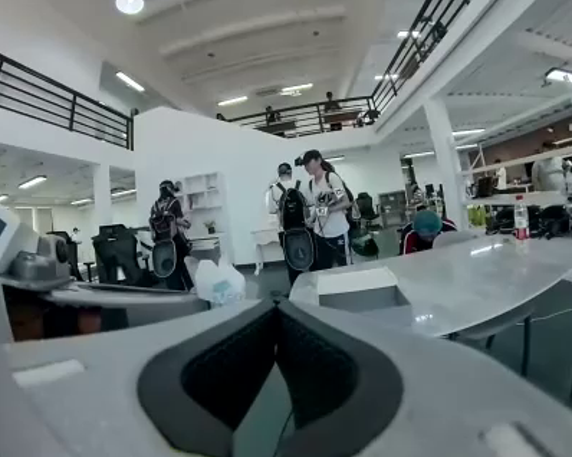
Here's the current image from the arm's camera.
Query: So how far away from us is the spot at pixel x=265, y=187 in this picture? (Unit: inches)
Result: 152.7in
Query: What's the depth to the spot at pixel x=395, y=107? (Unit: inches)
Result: 139.0in
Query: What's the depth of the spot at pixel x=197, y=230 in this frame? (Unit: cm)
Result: 399.7cm
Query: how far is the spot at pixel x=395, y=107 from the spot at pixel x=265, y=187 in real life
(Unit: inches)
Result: 118.1in
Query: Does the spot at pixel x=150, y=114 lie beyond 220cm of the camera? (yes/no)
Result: Yes
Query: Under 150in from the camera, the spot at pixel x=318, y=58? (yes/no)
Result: No
